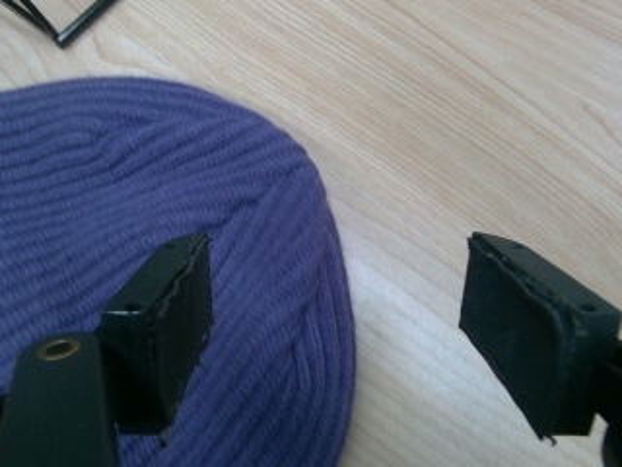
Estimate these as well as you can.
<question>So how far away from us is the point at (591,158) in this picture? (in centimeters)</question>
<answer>18.0 centimeters</answer>
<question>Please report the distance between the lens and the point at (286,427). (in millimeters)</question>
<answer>135 millimeters</answer>
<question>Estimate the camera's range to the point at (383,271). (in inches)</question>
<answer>6.5 inches</answer>
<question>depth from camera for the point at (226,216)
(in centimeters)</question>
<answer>15.0 centimeters</answer>
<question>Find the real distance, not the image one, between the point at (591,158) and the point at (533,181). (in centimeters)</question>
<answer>2.9 centimeters</answer>
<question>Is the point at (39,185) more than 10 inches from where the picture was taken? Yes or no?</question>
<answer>no</answer>
